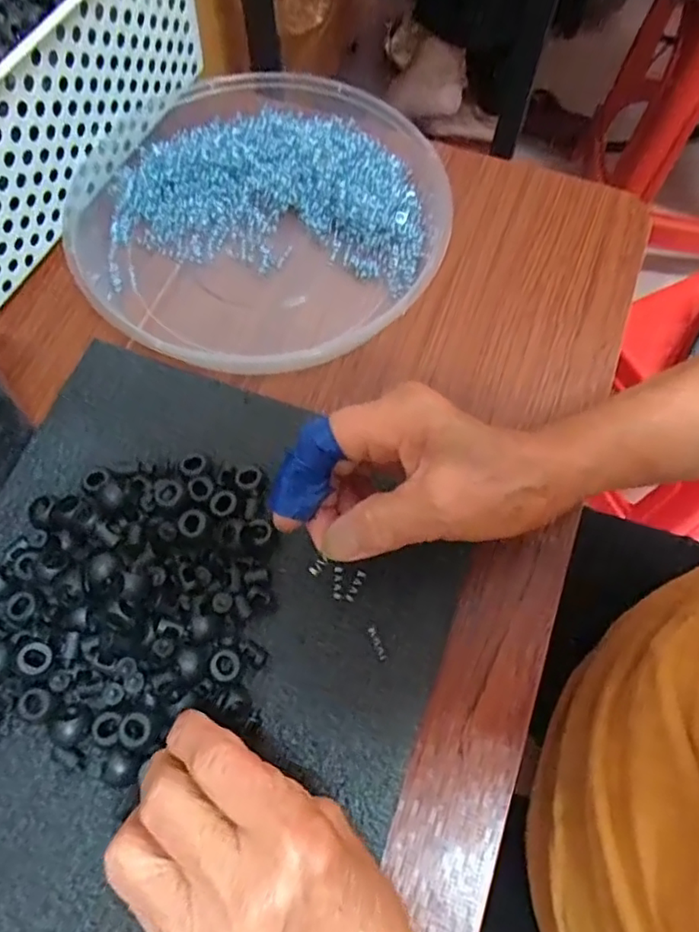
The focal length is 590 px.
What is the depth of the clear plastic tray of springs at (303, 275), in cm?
38.9
